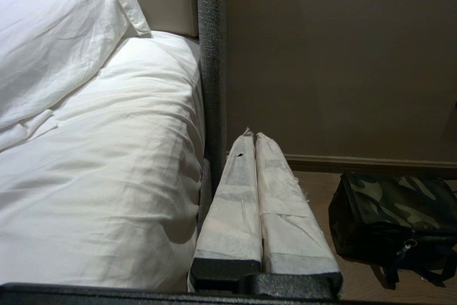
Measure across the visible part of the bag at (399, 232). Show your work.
Real span ≈ 30.0 cm
Edge pixels: (397, 281), (403, 176)
Span in the image = sqrt((403 - 397)^2 + (281 - 176)^2) = 105 px
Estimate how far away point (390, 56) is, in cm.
76.6
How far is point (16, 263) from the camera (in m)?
0.223
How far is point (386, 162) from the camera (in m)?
1.031
